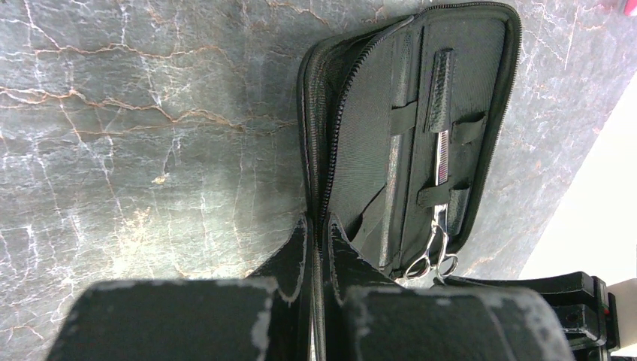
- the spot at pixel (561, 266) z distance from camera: 65 centimetres
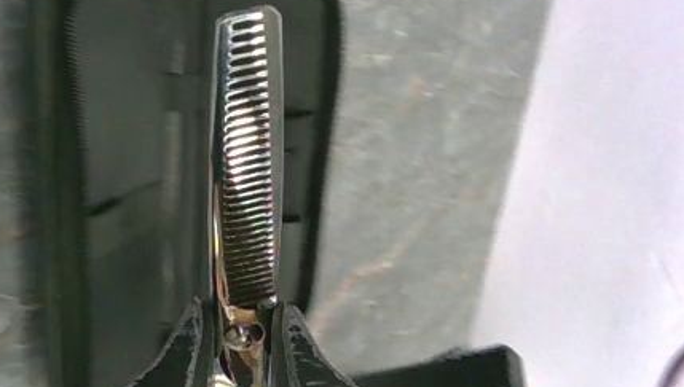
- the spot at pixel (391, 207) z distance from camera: 57 centimetres
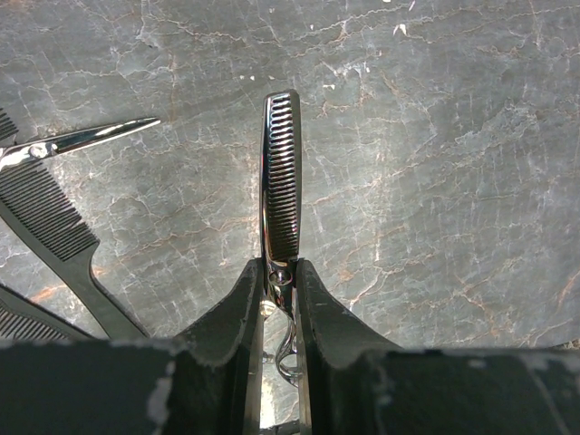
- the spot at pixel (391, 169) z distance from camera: 32 centimetres
